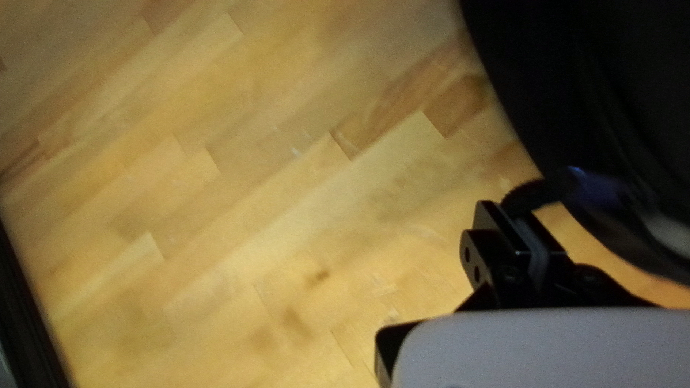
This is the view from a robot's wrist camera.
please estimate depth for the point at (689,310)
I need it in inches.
About 3.2 inches.
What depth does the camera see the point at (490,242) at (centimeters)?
Looks like 13.8 centimeters.
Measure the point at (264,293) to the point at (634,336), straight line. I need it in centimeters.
Best guess: 23.2 centimeters.
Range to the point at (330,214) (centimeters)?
Looks like 27.2 centimeters.
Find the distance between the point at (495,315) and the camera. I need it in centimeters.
Estimated at 8.0 centimeters.
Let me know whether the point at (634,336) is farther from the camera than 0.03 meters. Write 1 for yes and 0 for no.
1
